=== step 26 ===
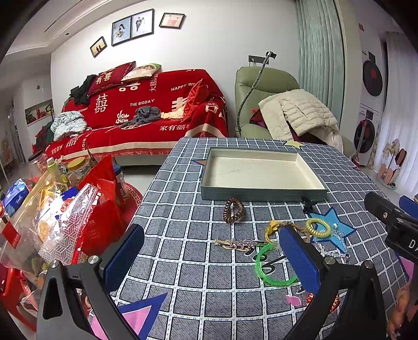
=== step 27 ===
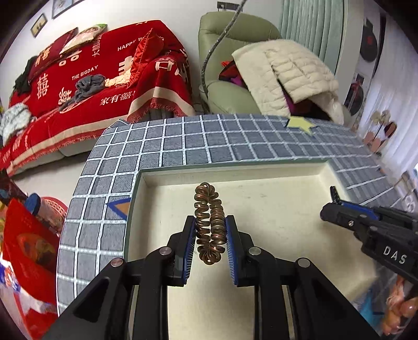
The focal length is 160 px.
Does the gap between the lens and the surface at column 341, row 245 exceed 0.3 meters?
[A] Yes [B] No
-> [B]
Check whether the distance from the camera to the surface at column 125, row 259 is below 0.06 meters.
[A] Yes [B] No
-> [B]
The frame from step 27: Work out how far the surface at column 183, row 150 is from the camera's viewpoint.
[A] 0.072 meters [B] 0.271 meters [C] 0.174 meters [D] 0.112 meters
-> [B]
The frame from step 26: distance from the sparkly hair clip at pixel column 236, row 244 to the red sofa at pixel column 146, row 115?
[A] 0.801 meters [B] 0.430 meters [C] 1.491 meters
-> [C]
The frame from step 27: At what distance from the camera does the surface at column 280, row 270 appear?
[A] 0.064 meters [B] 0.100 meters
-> [A]
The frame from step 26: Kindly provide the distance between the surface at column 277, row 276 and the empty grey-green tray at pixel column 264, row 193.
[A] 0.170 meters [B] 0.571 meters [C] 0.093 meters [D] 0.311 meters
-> [A]
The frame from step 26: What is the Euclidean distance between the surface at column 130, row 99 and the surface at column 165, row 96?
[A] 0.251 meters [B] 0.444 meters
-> [B]
